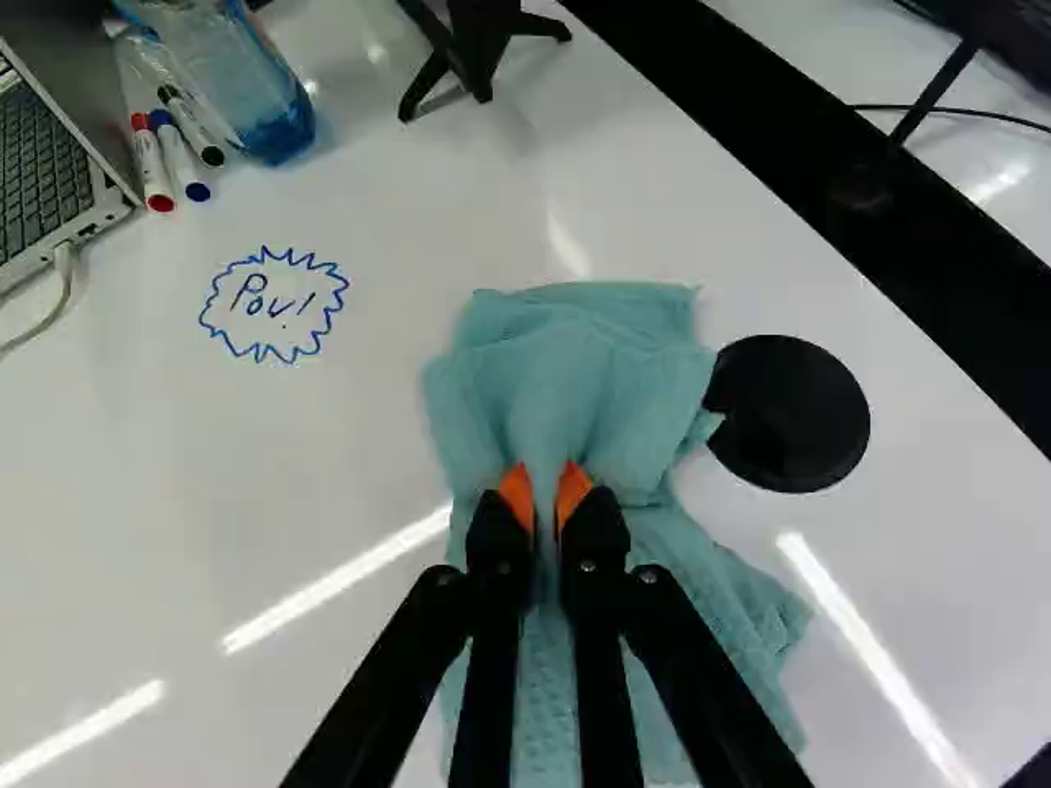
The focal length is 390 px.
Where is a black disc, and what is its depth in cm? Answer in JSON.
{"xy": [789, 416], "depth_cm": 21.2}
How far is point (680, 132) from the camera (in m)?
0.278
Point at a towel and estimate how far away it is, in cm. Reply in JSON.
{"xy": [575, 370], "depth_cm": 20.5}
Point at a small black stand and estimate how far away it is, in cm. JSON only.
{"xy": [478, 40], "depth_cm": 22.5}
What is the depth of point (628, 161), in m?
0.275
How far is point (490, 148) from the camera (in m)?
0.293
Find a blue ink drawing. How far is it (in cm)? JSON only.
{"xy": [275, 306], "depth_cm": 27.1}
